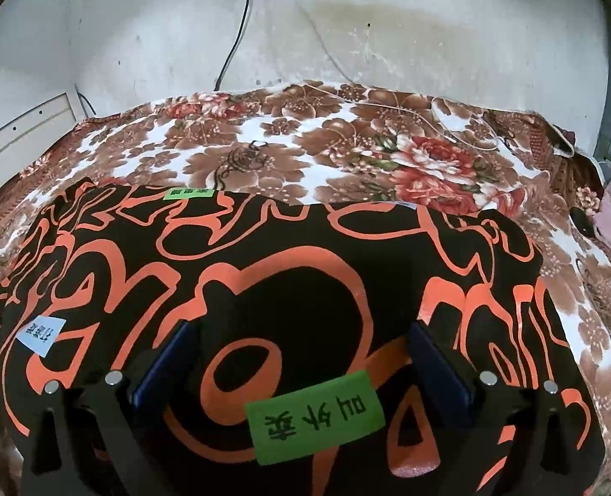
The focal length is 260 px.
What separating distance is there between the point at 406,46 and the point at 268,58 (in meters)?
0.39

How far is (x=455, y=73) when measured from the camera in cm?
50.5

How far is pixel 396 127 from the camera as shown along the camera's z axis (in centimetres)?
49.1

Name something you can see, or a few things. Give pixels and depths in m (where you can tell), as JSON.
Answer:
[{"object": "black-and-orange garment", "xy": [285, 291]}, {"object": "floral blanket", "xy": [345, 155], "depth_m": 0.429}]

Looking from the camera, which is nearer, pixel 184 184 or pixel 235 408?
pixel 235 408

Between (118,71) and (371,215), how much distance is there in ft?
3.61

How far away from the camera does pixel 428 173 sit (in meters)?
0.39

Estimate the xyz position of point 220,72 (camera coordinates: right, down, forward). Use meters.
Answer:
(-0.258, -0.537, 0.632)

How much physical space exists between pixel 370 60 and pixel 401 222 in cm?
63.4

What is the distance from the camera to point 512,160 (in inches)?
17.19

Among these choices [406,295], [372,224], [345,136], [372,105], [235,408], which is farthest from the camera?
[372,105]

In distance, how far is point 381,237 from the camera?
0.15 metres

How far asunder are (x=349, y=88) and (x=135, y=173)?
0.54 metres

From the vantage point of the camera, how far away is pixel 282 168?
0.38 meters

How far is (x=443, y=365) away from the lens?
0.253 ft

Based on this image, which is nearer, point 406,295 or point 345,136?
point 406,295

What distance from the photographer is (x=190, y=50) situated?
583 mm

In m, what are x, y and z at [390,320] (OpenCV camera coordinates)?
(0.041, 0.035, 0.117)
